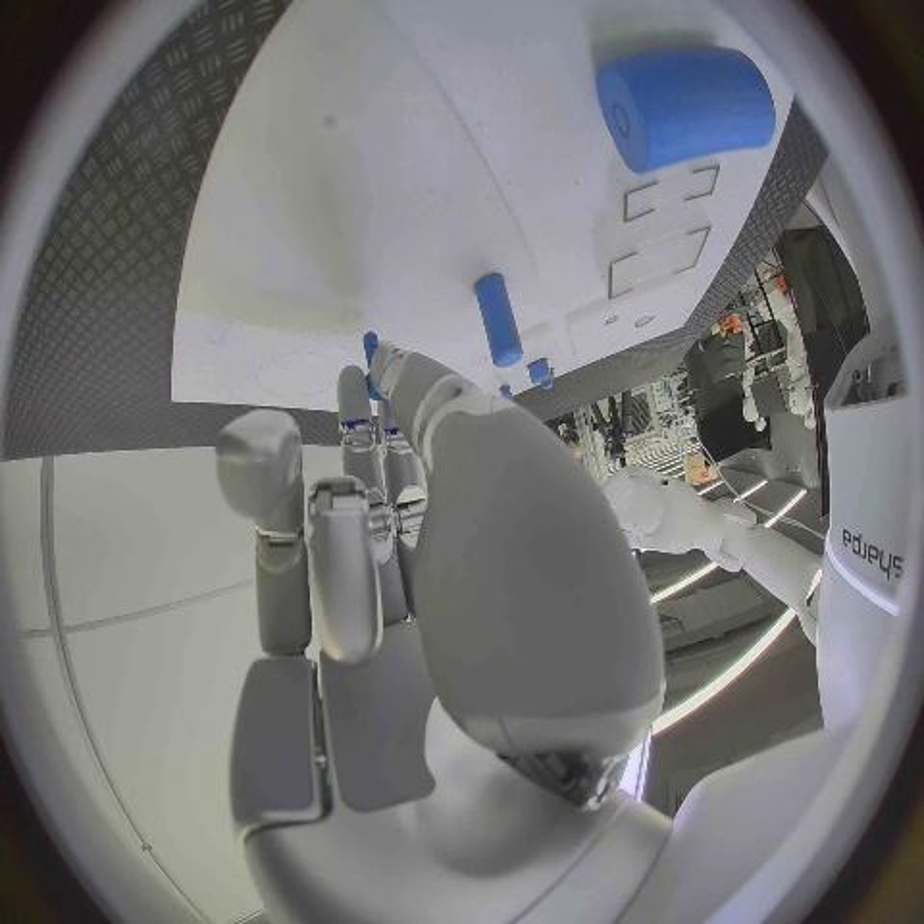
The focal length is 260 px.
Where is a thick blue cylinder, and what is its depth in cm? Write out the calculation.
Position in the image: (499, 318)
Edges: (487, 276), (510, 364)
Size in the image = √((510 - 487)² + (364 - 276)²) = 91 px
True size ≈ 4.2 cm
Distance = focal length × true size / size in the image = 260 × 4.2 / 91 = 12.0 cm
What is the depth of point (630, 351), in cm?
31.4
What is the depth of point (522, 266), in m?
0.133
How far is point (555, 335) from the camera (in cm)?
22.3
